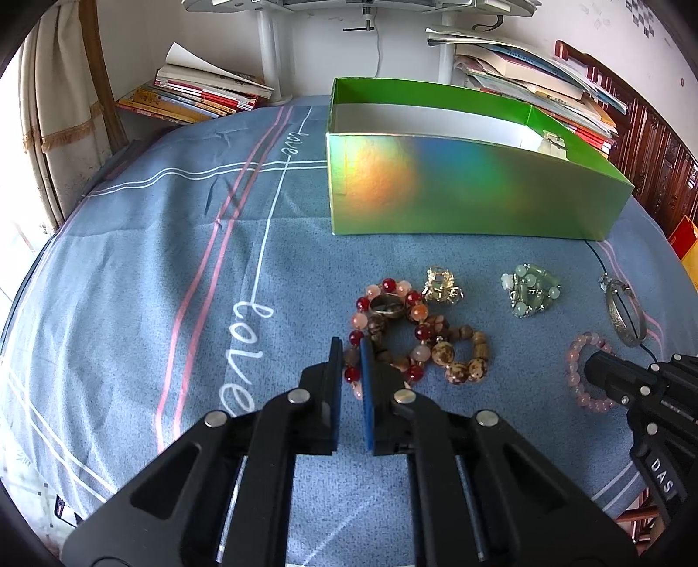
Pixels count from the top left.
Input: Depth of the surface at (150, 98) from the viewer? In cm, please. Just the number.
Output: 32.1
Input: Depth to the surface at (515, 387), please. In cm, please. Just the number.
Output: 11.3
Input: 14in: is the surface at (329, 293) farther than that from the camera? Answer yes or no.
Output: No.
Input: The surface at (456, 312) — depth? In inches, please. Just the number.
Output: 5.7
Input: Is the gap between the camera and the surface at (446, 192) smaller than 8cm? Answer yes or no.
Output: No.
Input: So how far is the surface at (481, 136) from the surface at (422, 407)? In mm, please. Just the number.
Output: 359
